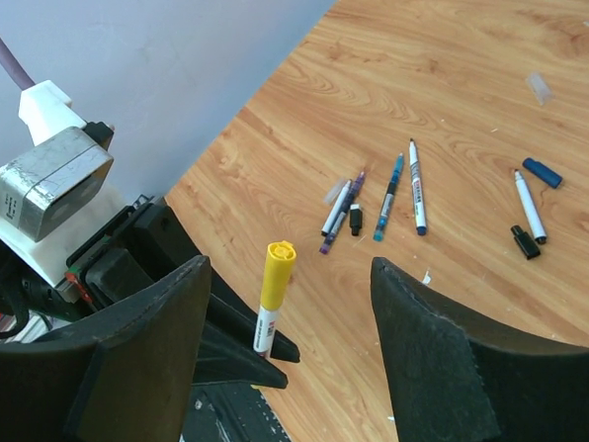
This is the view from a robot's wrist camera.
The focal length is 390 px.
camera range to the point at 554,227	365 millimeters.
depth of the capped pen located at 273,297	175 millimeters.
deeper of the dark blue cap located at 543,172 and the black cap located at 355,221	The black cap.
camera depth of the point at 124,130	682 millimeters.
range to the point at 33,240	174 millimeters.
